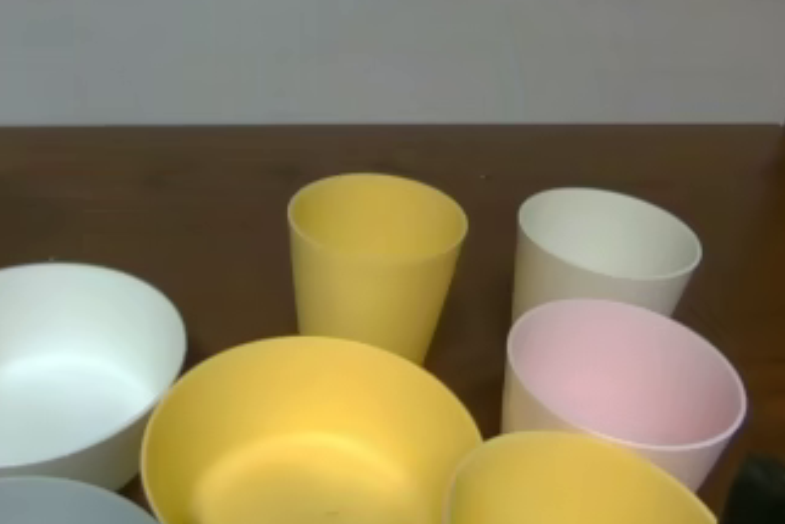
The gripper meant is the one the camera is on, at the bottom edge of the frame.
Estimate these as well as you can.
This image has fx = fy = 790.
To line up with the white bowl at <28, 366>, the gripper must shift left.
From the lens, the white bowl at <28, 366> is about 35.6 cm away.
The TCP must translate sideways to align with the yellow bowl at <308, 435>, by 1.1 cm to the left.
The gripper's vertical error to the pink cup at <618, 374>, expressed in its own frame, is 11.0 cm down.
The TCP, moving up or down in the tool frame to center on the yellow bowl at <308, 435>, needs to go 15.0 cm down.
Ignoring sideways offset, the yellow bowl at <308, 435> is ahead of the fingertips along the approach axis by 19.5 cm.
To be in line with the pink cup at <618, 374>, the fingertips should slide 11.0 cm to the right.
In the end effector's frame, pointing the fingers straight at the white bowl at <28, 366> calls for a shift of 13.8 cm to the left and 13.6 cm down.
